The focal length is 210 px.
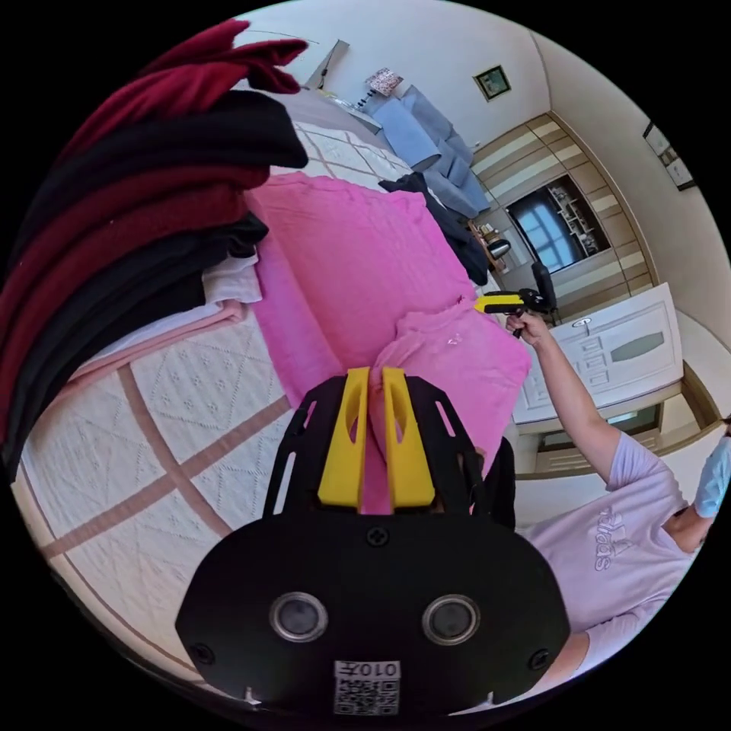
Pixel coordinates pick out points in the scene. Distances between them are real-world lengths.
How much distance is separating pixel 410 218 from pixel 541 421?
2275mm

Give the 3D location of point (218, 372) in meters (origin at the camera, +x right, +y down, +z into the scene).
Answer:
(-0.109, 0.000, 0.135)

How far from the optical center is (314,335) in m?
0.166

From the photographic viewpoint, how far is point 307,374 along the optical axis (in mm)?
164

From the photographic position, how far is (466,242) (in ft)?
1.589

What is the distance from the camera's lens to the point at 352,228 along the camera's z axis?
26.9 centimetres

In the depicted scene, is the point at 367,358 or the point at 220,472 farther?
the point at 367,358

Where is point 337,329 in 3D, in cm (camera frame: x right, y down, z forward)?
(-2.9, -4.3, 20.5)

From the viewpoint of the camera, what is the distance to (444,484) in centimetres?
6.3

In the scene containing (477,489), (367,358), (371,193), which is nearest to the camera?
(477,489)

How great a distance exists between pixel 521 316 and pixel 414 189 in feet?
1.414

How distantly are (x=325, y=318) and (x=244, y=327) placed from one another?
7.6 centimetres

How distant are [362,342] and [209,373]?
14.4 cm

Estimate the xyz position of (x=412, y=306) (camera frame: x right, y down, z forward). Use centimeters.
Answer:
(6.3, -9.5, 29.2)

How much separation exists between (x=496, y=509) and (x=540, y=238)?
11.218 feet

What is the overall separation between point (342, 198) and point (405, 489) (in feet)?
1.279

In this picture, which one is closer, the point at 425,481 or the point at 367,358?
the point at 425,481

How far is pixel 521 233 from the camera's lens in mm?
2126

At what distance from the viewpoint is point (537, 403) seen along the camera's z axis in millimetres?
1682

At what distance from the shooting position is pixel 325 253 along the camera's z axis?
0.224 metres

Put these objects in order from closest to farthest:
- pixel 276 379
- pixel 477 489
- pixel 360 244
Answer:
pixel 477 489 < pixel 276 379 < pixel 360 244

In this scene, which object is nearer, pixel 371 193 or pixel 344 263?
pixel 344 263

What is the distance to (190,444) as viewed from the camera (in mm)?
110
